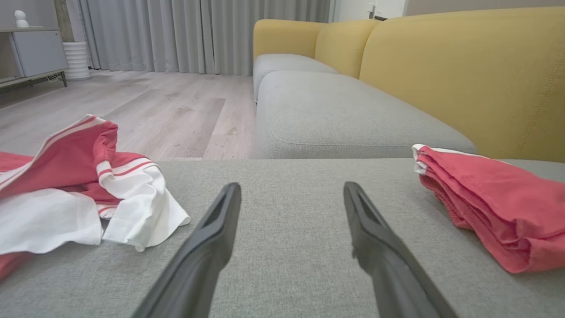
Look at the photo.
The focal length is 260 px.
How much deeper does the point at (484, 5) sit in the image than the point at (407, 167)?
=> 692 millimetres
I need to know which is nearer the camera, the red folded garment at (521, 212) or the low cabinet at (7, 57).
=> the red folded garment
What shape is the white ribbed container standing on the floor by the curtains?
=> It is roughly cylindrical.
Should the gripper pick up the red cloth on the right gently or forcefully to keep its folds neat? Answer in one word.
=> Gently
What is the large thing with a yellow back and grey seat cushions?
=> It is a sofa.
